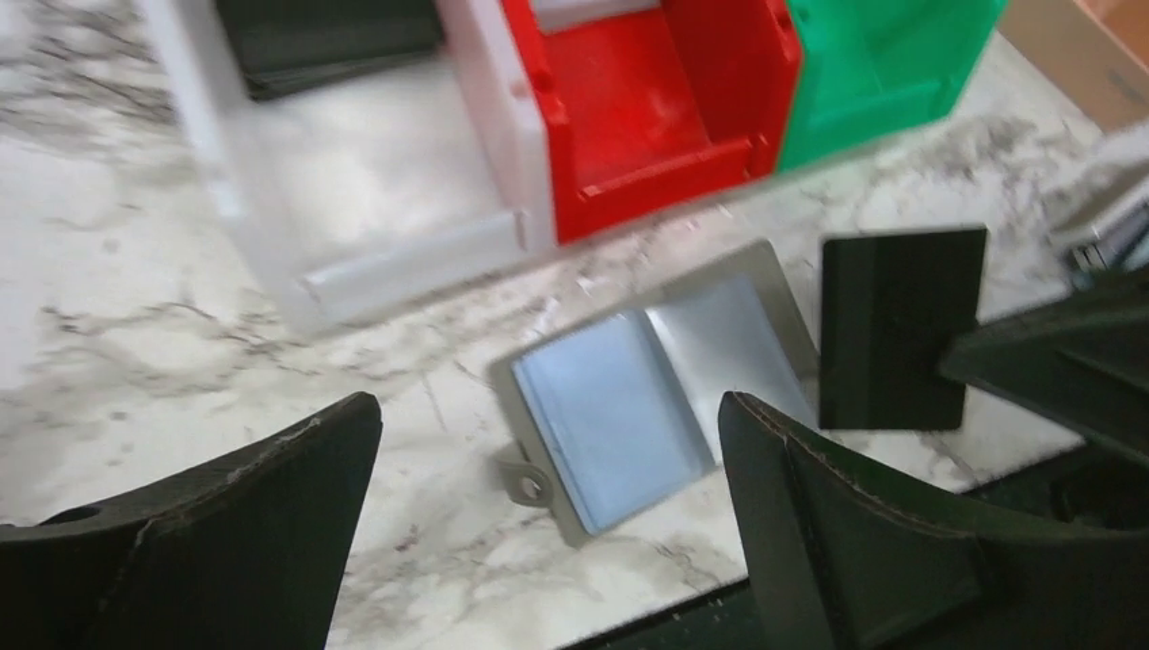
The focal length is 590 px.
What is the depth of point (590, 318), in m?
0.306
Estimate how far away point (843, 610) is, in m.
0.084
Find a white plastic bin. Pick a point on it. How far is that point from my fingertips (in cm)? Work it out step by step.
Where the fingertips would meet: at (551, 406), depth ≈ 14.9 cm
White plastic bin: at (377, 175), depth ≈ 28.3 cm
Forward = object depth − fingertip depth = 28.3 − 14.9 = 13.4 cm
Right of the fingertips ≈ -9.1 cm
Down from the fingertips ≈ -9.5 cm
Total distance = √(forward² + right² + down²) = √(13.4² + (-9.1)² + (-9.5)²) = 18.8 cm
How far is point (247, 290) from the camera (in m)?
0.269
